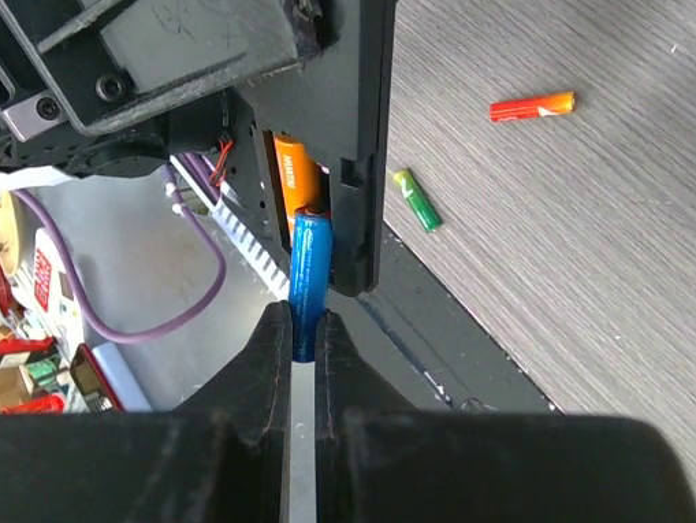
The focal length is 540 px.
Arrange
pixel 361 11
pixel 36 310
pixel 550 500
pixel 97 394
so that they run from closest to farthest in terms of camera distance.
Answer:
1. pixel 550 500
2. pixel 361 11
3. pixel 97 394
4. pixel 36 310

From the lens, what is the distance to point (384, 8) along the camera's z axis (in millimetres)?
86

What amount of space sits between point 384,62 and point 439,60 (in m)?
0.23

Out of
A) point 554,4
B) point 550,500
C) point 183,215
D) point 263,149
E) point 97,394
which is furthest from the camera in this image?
point 97,394

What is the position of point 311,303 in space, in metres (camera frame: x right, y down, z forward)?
(-0.009, 0.010, 0.134)

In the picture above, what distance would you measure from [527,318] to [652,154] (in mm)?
111

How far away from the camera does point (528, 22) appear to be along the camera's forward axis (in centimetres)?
27.4

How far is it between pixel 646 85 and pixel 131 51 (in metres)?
0.23

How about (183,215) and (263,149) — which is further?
(183,215)

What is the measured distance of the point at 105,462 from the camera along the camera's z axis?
32 millimetres

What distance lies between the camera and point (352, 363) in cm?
10.0

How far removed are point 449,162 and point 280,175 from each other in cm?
20.9

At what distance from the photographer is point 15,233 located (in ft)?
2.35

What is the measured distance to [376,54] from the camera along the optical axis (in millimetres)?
90

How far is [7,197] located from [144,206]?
320 millimetres

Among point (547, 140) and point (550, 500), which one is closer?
point (550, 500)

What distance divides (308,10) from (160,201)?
46.7 cm

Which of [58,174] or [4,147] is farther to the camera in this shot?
[58,174]

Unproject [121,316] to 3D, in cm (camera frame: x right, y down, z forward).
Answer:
(-27.3, 6.7, 62.8)

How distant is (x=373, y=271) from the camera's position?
13.9 cm

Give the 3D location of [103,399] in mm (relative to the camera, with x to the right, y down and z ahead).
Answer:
(-304, 171, 649)

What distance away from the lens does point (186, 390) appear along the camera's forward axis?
1.900 feet

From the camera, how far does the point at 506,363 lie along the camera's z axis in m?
0.34
